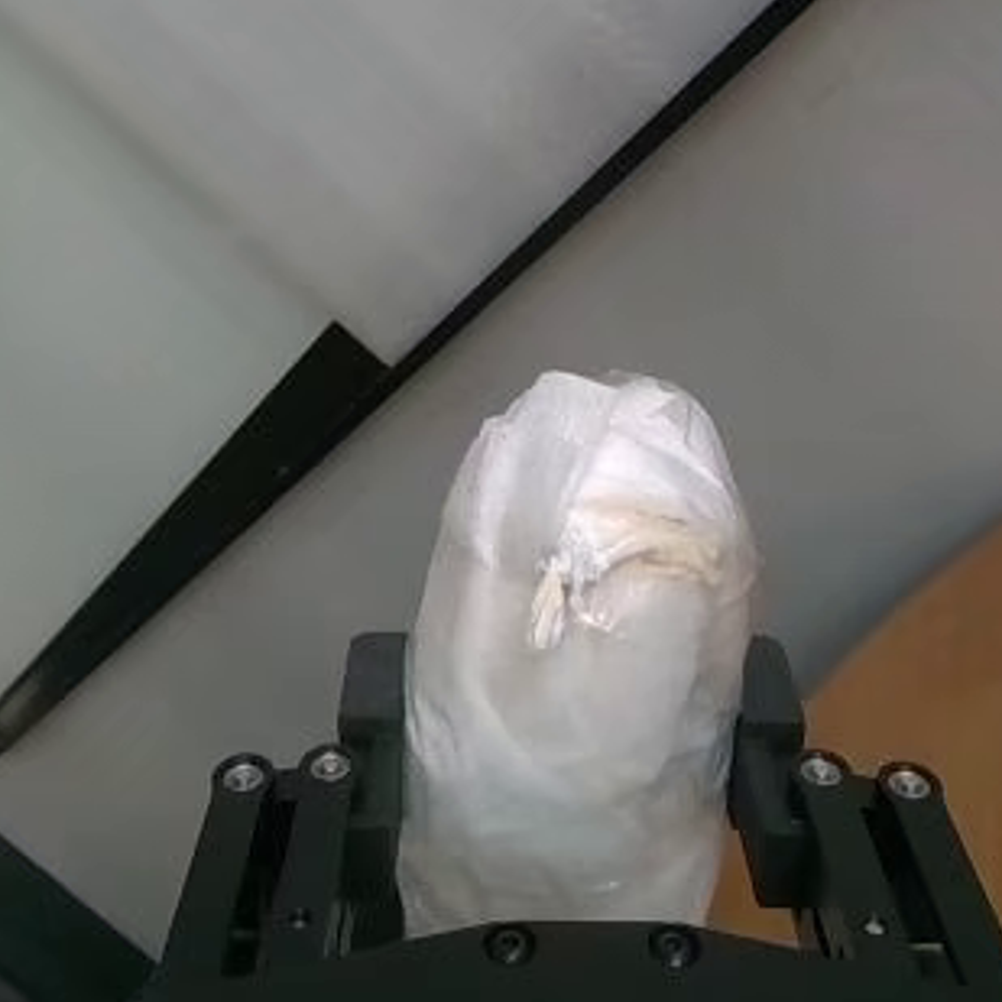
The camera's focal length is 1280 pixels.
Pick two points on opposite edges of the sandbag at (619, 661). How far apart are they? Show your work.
Real span ≈ 3.9 cm
Endpoints: (410, 648), (740, 670)
Span in pixels = √((740 − 410)² + (670 − 648)²) = 331 px
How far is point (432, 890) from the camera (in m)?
0.155
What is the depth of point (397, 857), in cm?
14.6
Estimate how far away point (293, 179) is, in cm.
69.6
